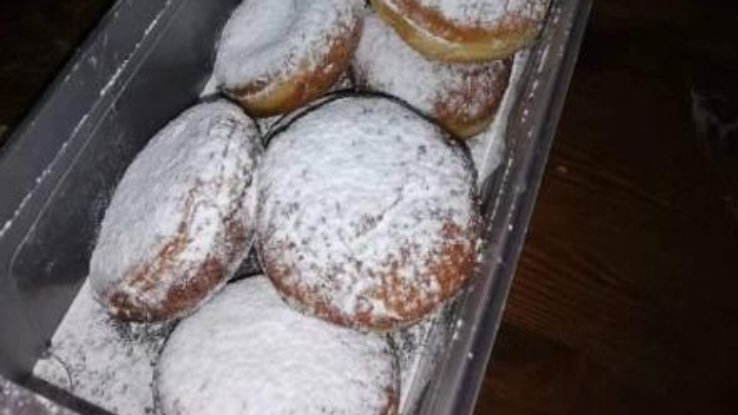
<question>Do you know how wide the doughnut at pixel (367, 213) is? No need to be exact.</question>
<answer>9 cm.</answer>
<question>Guess how far the doughnut at pixel (367, 213) is from the lens. No need to be exact.</question>
<answer>43 cm.</answer>
